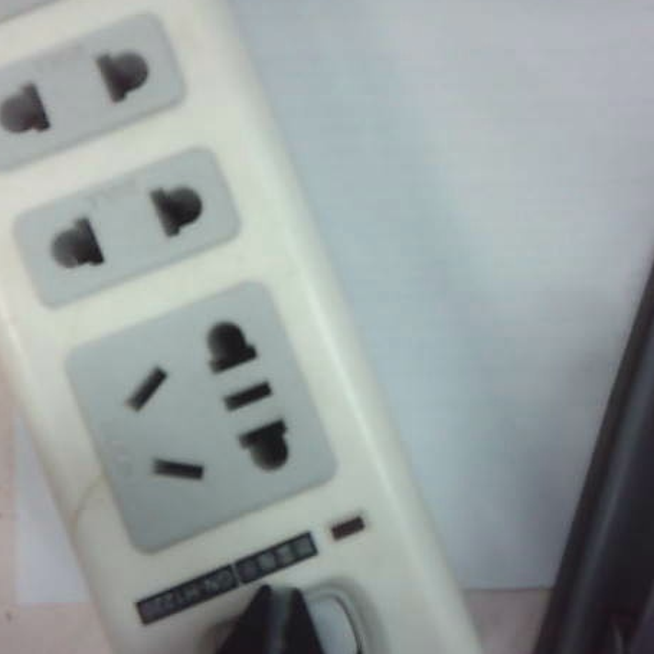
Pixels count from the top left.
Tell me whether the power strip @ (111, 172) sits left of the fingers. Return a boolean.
true

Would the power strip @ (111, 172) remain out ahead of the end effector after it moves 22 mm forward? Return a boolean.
true

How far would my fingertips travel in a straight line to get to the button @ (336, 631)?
It measures 0.014 m.

